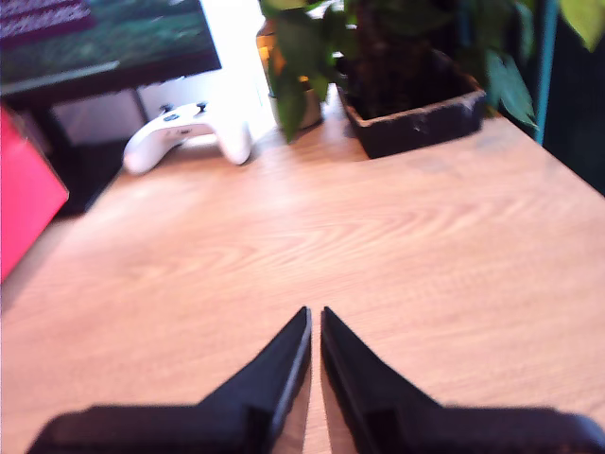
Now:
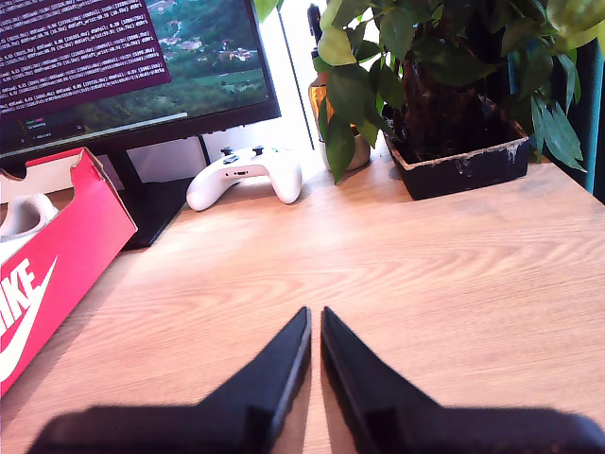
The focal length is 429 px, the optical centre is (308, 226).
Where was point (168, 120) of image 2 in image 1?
[96, 71]
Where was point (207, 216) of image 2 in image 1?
[147, 180]
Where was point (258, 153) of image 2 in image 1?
[201, 110]
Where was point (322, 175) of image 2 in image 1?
[273, 134]
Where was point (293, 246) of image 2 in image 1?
[245, 210]
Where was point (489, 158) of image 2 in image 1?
[445, 114]
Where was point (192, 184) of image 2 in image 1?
[129, 145]
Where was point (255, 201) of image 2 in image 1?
[201, 163]
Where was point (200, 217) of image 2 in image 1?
[140, 181]
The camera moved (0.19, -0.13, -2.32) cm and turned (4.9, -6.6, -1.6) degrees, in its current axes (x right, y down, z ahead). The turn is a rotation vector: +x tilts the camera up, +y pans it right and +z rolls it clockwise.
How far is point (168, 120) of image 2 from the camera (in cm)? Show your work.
Same point in image 1: (96, 71)
Lens distortion: small
Without the rotation = (96, 71) rotated by (-4.9, 6.6, 1.6) degrees = (163, 113)
Disparity in y = 113 - 120 = -7 px, too small to triangulate
Depth ≈ 45.9 cm
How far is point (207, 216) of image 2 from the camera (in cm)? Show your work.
Same point in image 1: (147, 180)
Lens distortion: small
Without the rotation = (147, 180) rotated by (-4.9, 6.6, 1.6) degrees = (203, 214)
Disparity in x = 203 - 207 = -4 px, too small to triangulate
Depth ≈ 54.3 cm
